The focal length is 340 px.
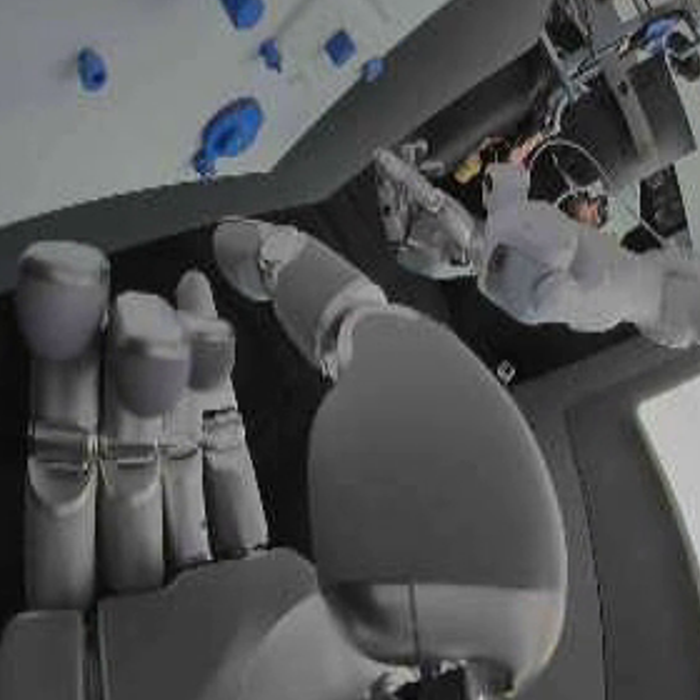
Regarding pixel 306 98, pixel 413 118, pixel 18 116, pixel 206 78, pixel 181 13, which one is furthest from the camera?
pixel 413 118

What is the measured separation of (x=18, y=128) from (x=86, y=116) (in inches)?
1.69

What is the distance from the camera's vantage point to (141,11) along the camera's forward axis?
11.0 centimetres

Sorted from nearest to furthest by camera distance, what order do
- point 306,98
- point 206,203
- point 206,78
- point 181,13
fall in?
point 181,13
point 206,78
point 306,98
point 206,203

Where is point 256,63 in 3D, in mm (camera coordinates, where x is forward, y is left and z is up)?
(210, 61, 172)

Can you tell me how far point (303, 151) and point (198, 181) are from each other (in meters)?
0.181

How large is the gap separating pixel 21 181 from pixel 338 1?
0.783 ft

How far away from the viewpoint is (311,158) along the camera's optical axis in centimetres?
50.0

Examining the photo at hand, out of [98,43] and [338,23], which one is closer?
[98,43]

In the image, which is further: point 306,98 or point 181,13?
point 306,98

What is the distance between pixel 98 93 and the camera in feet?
0.432

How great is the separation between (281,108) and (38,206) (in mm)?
231

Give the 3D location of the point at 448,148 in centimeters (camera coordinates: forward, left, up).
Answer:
(149.6, -49.6, 75.3)

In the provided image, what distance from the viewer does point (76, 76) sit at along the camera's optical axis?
11.0cm

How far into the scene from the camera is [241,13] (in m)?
0.107

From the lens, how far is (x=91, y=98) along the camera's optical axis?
0.130 meters

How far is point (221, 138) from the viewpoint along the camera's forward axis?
25.0 cm

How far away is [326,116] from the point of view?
390 mm

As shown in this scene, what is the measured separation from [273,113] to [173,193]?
12.7cm

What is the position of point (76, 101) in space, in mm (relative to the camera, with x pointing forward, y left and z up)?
(123, 142, 114)

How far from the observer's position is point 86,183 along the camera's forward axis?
0.611ft

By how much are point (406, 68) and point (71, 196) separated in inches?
16.08

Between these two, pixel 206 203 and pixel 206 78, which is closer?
pixel 206 78
